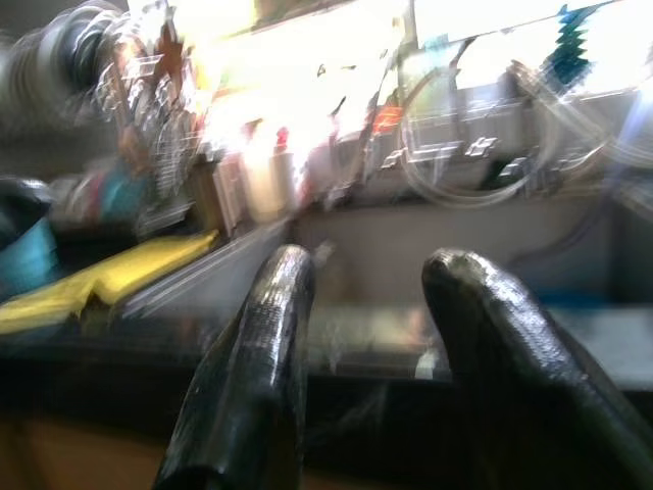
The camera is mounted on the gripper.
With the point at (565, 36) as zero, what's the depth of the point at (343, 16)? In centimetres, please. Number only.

25.6

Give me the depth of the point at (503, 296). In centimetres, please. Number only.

7.1

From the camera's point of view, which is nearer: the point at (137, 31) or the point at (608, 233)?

point at (608, 233)

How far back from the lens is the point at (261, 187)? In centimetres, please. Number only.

80.5

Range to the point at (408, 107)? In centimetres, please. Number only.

65.4

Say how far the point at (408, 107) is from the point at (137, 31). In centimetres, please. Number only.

49.2

